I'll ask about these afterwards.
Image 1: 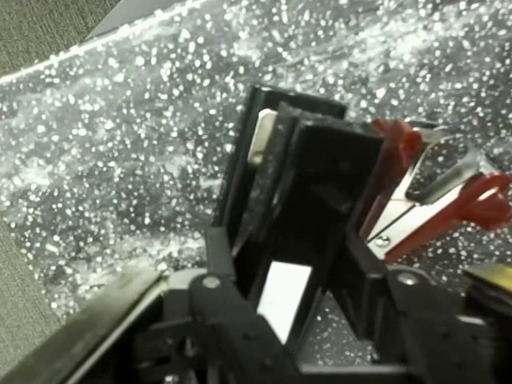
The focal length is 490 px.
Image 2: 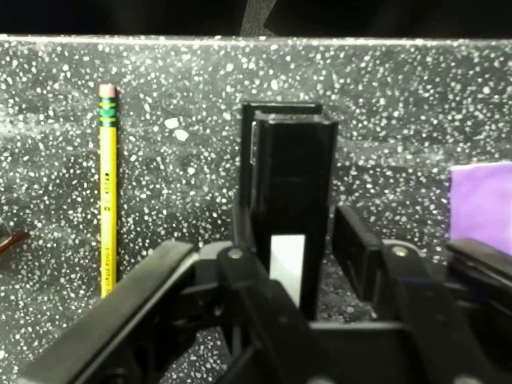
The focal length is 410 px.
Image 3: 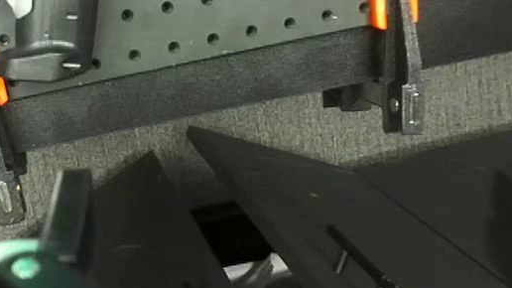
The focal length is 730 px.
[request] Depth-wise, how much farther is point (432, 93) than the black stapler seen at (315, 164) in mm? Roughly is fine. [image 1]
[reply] 63mm
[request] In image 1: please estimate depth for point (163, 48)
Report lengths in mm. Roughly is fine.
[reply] 179mm
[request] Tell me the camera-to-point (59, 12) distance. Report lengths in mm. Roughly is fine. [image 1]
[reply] 944mm
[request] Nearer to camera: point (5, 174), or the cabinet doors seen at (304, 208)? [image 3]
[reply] point (5, 174)
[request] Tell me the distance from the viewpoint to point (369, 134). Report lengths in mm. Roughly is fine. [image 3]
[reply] 1372mm
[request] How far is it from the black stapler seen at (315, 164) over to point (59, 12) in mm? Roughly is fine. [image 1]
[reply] 965mm
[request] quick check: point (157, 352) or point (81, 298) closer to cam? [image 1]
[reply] point (157, 352)
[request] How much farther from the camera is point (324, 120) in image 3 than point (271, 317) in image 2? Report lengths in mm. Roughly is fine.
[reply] 1250mm
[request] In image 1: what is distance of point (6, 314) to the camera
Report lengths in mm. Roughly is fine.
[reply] 1085mm
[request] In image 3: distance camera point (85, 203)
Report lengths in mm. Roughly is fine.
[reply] 136mm
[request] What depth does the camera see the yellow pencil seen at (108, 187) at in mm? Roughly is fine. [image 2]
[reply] 196mm
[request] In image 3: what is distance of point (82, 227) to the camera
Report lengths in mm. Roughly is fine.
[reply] 128mm
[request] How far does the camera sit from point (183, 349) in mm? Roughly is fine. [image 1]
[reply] 117mm
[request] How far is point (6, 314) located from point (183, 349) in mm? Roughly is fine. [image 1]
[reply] 1146mm
